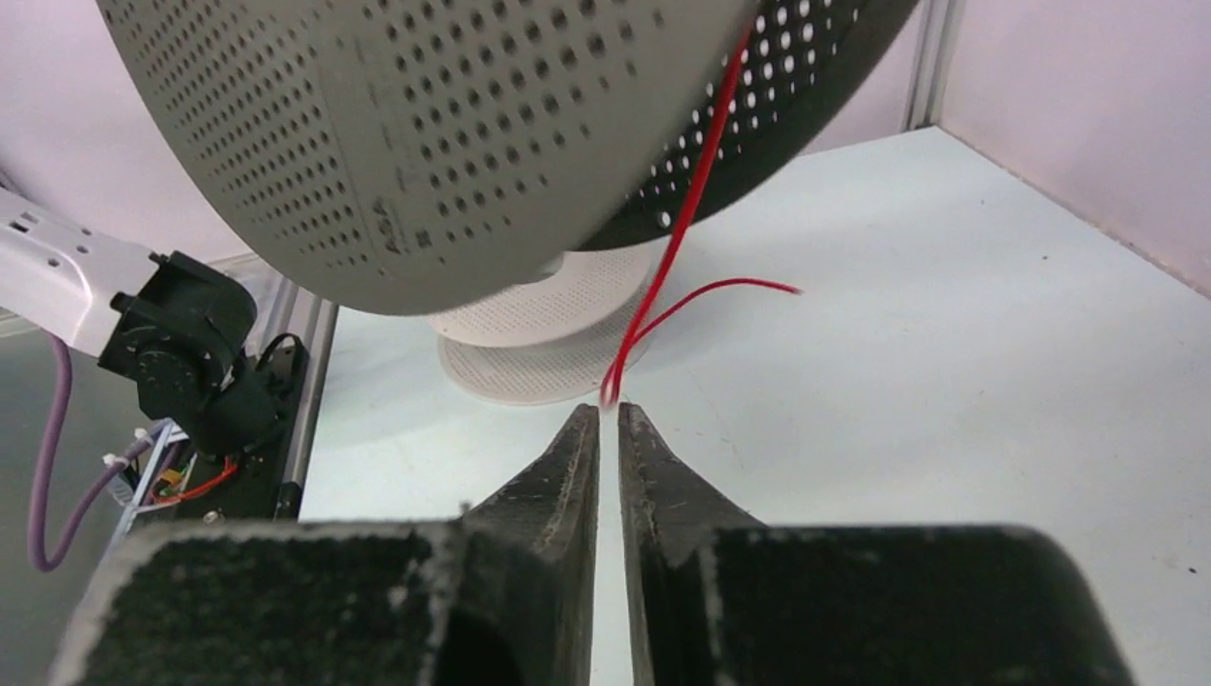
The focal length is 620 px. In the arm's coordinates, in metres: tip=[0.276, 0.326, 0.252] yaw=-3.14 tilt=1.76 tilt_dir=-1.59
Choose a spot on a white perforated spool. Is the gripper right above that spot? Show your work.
White perforated spool: pixel (536, 313)
Going straight down, the gripper lands: below the image
Error right in the image ≈ -0.074 m
Error up in the image ≈ 0.265 m
Image right, in the arm's axes = (cos(yaw), sin(yaw)) = (cos(-3.14), sin(-3.14)) = (-1.000, -0.002)
Image up, in the arm's axes = (-sin(yaw), cos(yaw)) = (0.002, -1.000)
Move = error right * image right + error up * image up = -0.074 * (-1.000, -0.002) + 0.265 * (0.002, -1.000) = (0.075, -0.265) m
Target = tip + move = (0.276, 0.326) + (0.075, -0.265) = (0.351, 0.061) m
Distance to move = sqrt(0.075^2 + (-0.265)^2) = 0.275 m
Lined up (within 0.02 m)? 0.275 >= 0.02, so no
